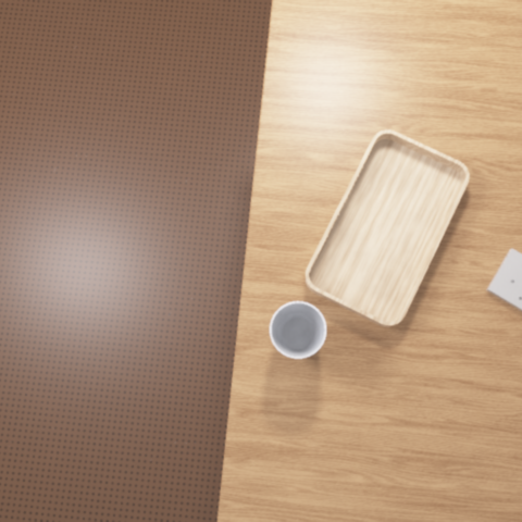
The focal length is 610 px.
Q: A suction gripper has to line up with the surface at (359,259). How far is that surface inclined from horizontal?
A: 0 degrees
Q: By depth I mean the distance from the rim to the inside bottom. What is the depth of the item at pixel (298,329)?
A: 8.4 cm
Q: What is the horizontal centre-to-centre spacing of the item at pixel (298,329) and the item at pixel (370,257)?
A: 21.3 cm
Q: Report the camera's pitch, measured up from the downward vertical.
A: 11 degrees
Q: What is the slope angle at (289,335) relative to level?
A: 1 degree
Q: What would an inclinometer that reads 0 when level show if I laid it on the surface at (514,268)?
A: 0 degrees
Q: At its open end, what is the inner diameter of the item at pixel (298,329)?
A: 7.4 cm
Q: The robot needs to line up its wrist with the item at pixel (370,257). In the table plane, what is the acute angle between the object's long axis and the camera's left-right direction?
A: 63 degrees
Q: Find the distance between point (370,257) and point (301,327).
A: 15.2 cm
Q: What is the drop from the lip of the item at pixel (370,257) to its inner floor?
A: 2.5 cm
